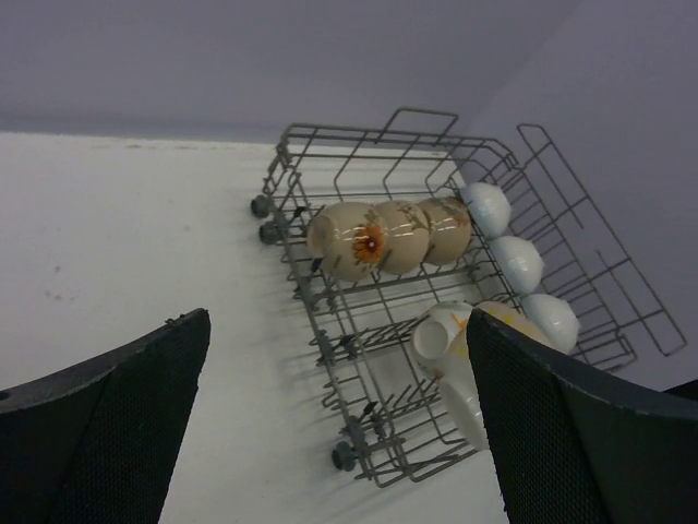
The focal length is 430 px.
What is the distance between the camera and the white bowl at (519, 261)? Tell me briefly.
72.0 cm.
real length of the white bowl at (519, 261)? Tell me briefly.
I'd say 10.2 cm.
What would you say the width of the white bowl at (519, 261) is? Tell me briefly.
7.2 cm wide.
